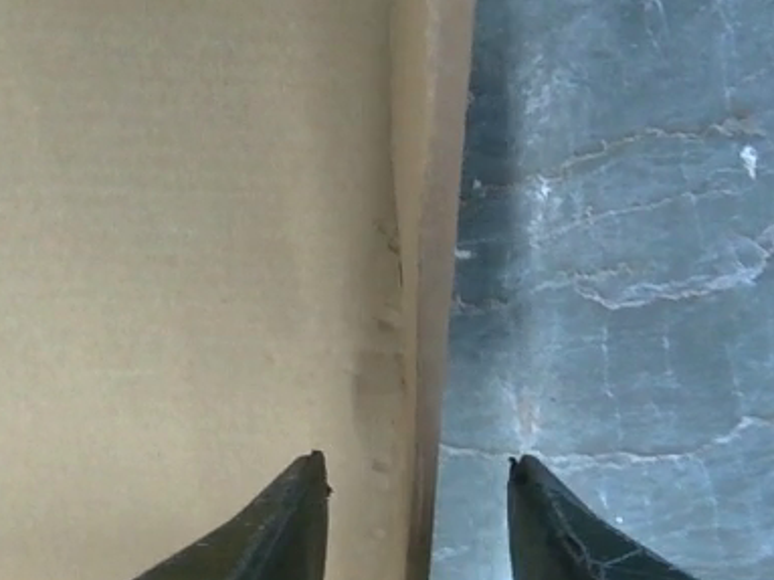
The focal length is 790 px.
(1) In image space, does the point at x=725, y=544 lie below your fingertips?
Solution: Yes.
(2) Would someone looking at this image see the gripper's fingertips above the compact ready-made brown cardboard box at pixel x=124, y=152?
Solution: No.
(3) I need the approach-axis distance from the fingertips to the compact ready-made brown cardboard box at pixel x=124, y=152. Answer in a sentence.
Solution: Only counting the approach direction, the compact ready-made brown cardboard box is forward of the fingertip plane by 45 mm.
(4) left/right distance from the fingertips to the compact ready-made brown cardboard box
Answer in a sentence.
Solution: Lining my fingers up with the compact ready-made brown cardboard box takes a sideways move of 54 mm left.
